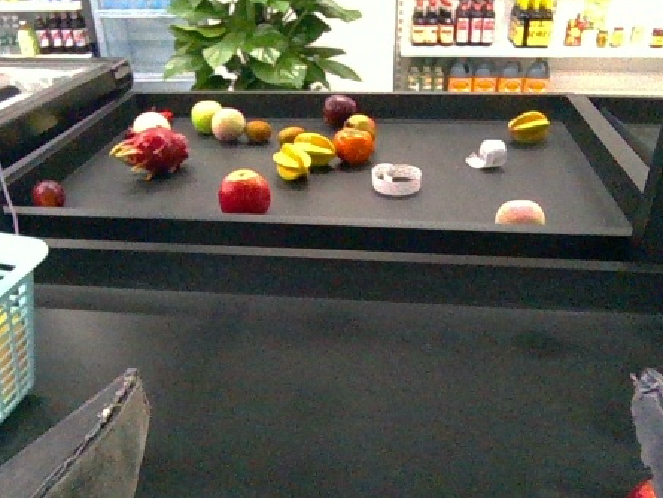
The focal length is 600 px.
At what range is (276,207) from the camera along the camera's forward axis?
109.9 centimetres

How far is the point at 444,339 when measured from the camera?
77.1 centimetres

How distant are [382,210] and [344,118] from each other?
1.571 ft

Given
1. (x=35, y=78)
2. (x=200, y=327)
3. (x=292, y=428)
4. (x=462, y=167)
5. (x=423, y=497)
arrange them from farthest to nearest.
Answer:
(x=35, y=78) → (x=462, y=167) → (x=200, y=327) → (x=292, y=428) → (x=423, y=497)

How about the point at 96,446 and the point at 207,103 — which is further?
the point at 207,103

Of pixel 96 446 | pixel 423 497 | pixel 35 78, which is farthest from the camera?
pixel 35 78

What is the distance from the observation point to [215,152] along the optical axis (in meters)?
1.344

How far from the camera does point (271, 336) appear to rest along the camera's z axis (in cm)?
77.9

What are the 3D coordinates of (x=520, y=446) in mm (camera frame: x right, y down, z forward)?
(199, 208, 621)

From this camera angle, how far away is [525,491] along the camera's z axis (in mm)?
573

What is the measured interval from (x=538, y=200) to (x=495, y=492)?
2.167 ft

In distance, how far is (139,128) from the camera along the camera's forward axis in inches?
53.87

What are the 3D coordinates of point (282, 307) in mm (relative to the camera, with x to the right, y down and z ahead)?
(-69, 83, 832)

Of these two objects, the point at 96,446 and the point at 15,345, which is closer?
the point at 96,446

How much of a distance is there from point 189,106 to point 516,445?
1275mm

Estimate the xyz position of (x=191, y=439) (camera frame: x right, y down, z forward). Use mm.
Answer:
(-150, 204, 634)

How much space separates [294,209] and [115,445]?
1014 millimetres

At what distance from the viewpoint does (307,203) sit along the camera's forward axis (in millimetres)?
1110

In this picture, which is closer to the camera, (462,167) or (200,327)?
(200,327)

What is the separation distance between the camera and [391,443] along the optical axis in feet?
2.060

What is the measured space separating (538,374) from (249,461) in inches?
13.99

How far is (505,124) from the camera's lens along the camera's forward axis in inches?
57.76

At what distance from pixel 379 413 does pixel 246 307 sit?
0.263 metres
